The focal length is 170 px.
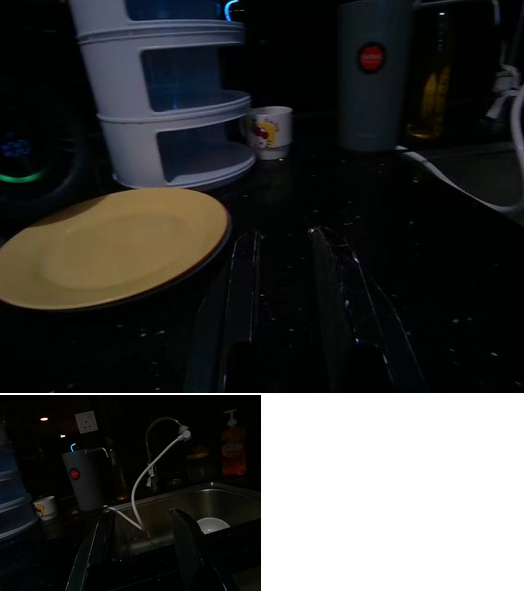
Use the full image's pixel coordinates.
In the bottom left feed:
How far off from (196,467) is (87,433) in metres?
0.520

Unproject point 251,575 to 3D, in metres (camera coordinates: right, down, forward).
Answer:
(0.218, 0.153, 0.296)

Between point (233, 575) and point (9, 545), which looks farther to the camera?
point (9, 545)

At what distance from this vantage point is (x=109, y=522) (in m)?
0.090

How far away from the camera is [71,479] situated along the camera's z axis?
0.639 meters

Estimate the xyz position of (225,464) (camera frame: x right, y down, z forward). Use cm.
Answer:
(42.0, -11.3, 72.2)

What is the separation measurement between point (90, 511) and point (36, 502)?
21.8cm

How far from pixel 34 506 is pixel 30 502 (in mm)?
25

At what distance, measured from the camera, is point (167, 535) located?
2.378 feet

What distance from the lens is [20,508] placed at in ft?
2.030

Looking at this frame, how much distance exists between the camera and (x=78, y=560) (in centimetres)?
6.8

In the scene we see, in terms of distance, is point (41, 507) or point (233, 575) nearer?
point (233, 575)

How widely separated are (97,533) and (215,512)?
71.5cm

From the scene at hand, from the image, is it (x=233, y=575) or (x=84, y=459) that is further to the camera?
(x=84, y=459)

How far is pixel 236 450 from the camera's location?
67.9cm

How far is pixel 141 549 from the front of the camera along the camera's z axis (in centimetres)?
69.4

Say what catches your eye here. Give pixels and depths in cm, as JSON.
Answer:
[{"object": "white bowl", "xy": [212, 524], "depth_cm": 63.2}]

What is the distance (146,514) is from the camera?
27.74 inches
